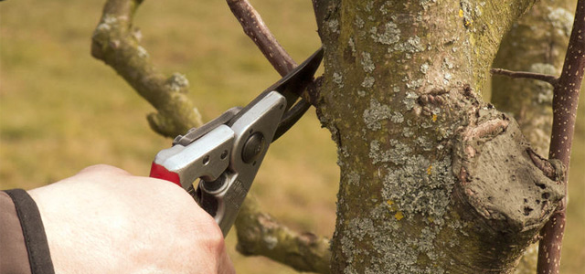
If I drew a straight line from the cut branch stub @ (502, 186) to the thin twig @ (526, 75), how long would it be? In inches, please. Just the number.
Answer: 5
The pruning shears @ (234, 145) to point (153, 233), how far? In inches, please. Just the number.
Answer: 4
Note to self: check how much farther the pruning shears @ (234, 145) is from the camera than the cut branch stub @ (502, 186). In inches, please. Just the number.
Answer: 3
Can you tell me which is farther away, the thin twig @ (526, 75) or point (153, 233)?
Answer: thin twig @ (526, 75)
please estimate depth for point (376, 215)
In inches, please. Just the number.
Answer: 18
